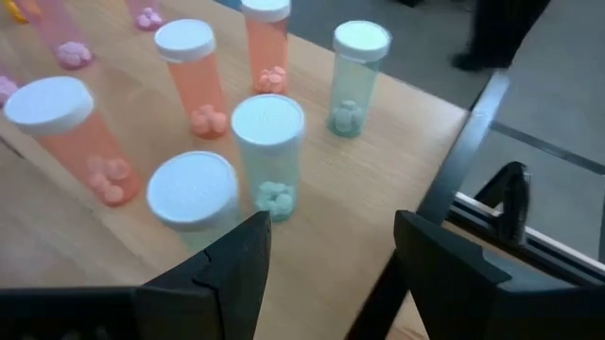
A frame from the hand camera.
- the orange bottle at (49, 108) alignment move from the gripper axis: Left by 4.1 inches and up by 1.5 inches
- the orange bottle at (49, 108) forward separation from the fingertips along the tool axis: 0.6 inches
